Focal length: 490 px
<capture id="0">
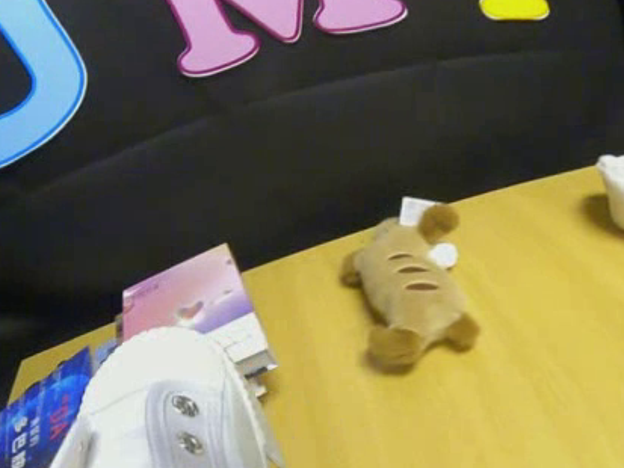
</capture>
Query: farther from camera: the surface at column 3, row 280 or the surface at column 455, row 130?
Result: surface at column 455, row 130
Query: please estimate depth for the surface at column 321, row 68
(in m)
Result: 0.698
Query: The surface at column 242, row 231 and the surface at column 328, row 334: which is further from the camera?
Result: surface at column 242, row 231
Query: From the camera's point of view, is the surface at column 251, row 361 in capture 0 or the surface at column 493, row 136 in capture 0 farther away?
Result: surface at column 493, row 136 in capture 0
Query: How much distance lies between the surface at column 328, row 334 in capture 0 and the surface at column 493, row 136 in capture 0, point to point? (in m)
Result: 0.518
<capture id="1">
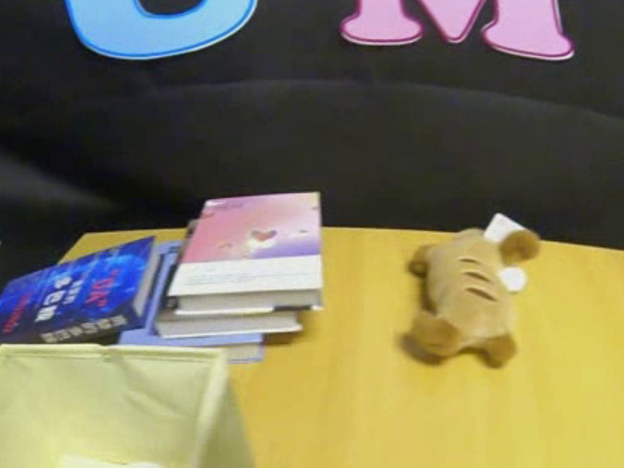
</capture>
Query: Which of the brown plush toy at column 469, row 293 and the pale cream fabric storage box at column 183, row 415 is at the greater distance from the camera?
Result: brown plush toy
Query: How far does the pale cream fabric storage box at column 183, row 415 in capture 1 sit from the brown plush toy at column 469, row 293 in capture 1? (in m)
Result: 0.338
